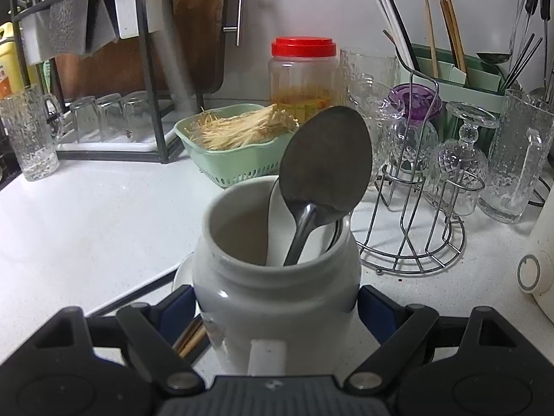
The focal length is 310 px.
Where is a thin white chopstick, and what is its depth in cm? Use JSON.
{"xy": [395, 29], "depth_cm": 30.9}
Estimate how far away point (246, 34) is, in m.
0.447
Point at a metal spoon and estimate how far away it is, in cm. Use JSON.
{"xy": [325, 175], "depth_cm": 11.4}
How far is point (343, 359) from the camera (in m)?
0.199
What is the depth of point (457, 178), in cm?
26.8
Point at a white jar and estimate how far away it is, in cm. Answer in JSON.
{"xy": [277, 293], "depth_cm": 10.4}
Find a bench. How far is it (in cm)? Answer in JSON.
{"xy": [60, 217], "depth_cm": 33.5}
